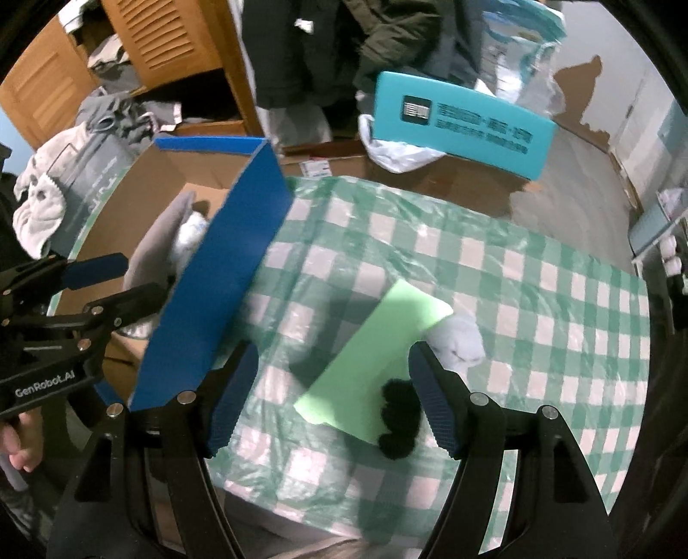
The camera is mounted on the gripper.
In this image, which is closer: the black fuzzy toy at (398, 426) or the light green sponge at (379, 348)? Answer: Looking at the black fuzzy toy at (398, 426) and the light green sponge at (379, 348), the camera sits closer to the black fuzzy toy.
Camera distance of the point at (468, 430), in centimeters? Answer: Seen from the camera, the point at (468, 430) lies at a depth of 6.2 cm.
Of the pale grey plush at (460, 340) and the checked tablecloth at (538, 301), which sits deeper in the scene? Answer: Ranking the pale grey plush at (460, 340) and the checked tablecloth at (538, 301) by depth, the farther comes out as the checked tablecloth.
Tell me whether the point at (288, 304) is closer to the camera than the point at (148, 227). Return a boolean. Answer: True
